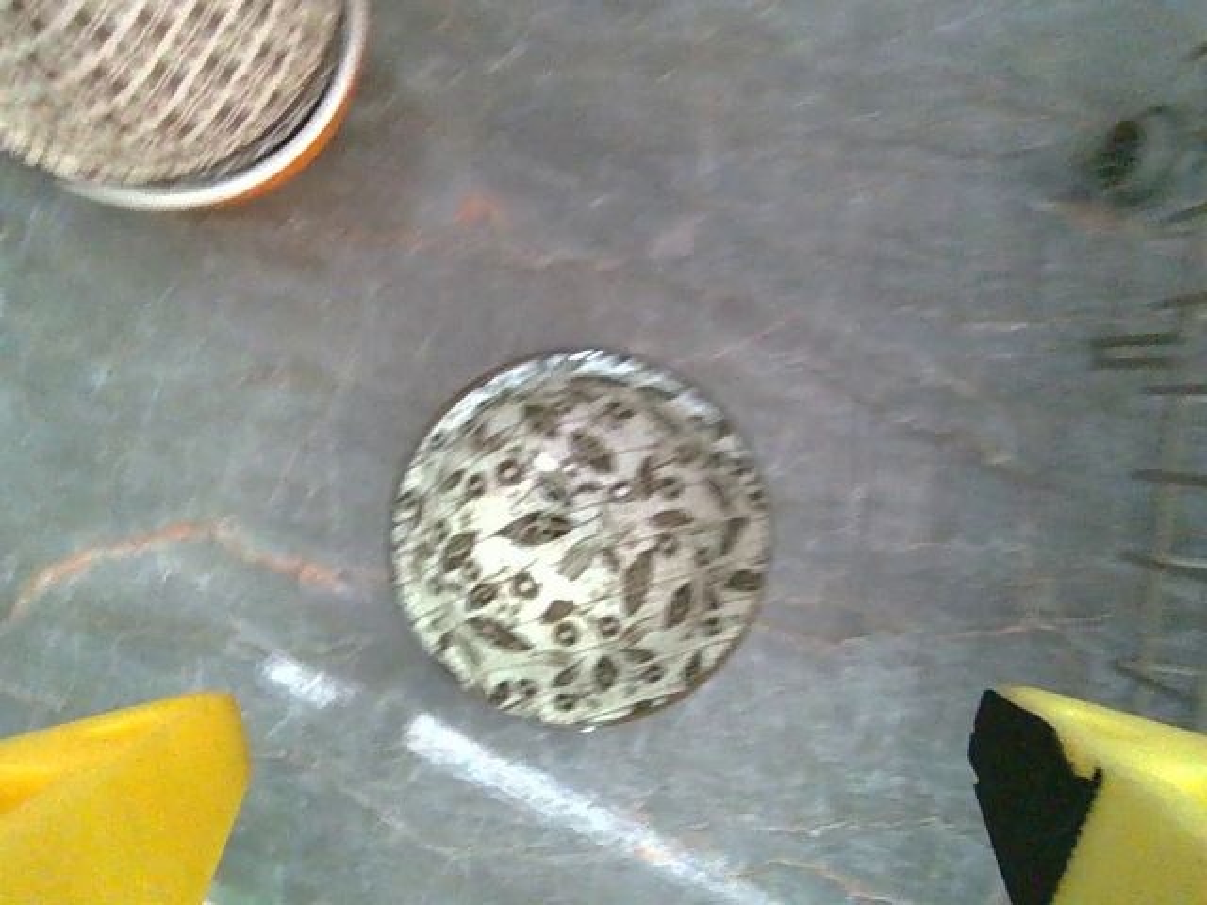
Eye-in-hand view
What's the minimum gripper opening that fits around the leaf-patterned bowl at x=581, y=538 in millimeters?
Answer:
The leaf-patterned bowl at x=581, y=538 is roughly 118 mm across.
